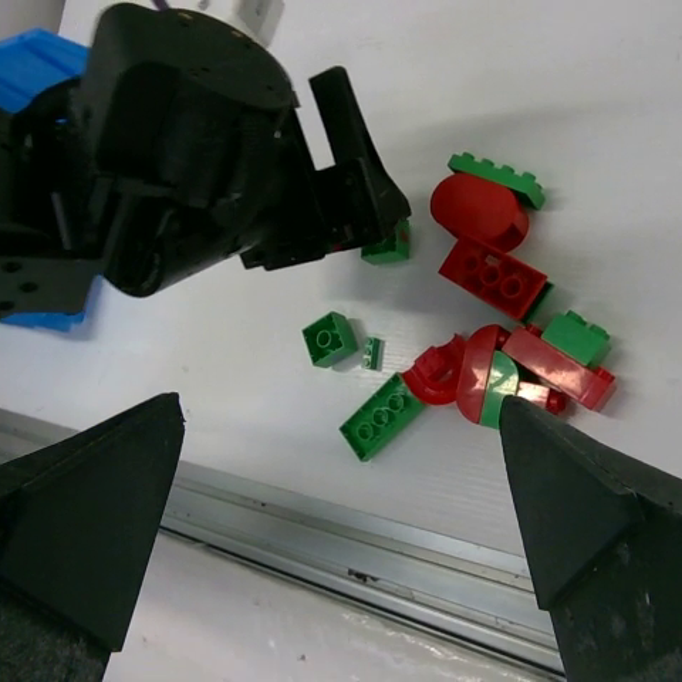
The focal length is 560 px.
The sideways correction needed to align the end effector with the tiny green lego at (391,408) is 0.027 m right.
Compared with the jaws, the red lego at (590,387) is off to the right.
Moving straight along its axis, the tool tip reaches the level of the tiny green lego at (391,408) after 0.136 m.
